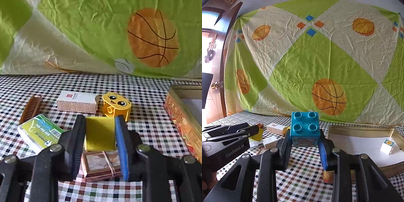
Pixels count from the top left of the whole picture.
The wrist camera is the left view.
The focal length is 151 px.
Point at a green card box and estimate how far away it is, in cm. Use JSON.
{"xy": [40, 132], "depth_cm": 20.3}
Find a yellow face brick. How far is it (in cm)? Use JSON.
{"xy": [116, 106], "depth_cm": 26.8}
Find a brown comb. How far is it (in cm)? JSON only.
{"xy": [31, 109], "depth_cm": 27.0}
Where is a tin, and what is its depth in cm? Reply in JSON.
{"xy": [183, 125], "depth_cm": 23.3}
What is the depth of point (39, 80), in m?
0.408
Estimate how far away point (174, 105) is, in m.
0.275
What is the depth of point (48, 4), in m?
0.333
